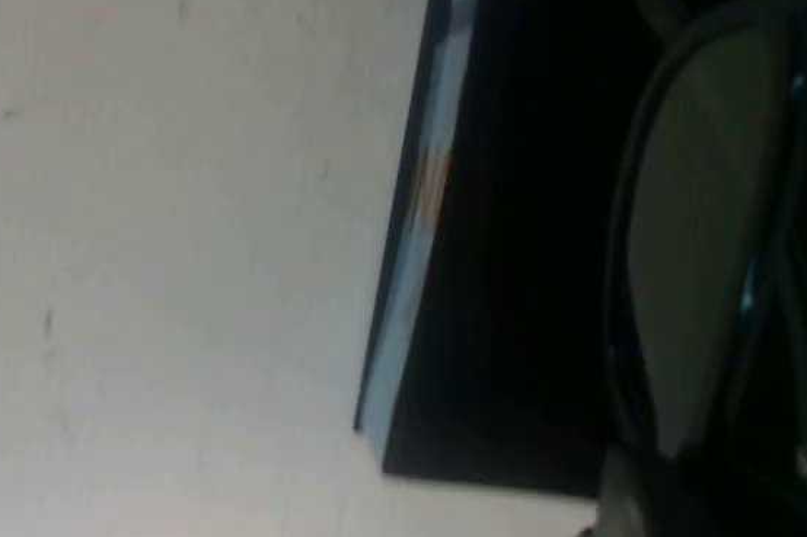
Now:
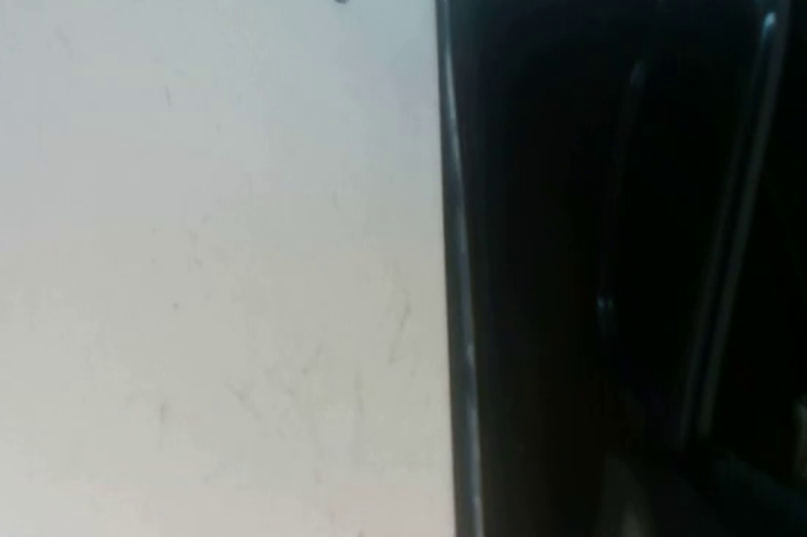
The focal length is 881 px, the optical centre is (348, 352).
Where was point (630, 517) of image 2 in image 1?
on the gripper
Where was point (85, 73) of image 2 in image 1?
out of view
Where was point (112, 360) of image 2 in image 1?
out of view
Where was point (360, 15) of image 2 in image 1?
out of view
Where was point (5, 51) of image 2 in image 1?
out of view
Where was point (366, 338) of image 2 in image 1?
out of view
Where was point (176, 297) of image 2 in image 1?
out of view
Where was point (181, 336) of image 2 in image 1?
out of view
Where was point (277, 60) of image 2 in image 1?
out of view
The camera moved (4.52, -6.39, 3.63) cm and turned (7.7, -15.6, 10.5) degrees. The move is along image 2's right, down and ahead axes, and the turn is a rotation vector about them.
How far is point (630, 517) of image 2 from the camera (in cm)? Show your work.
Same point in image 1: it moves with the camera, so can't triangulate
Estimated depth ~ 11.4 cm
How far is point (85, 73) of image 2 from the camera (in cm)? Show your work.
Same point in image 1: out of view, so can't triangulate
Estimated depth ~ 17.5 cm
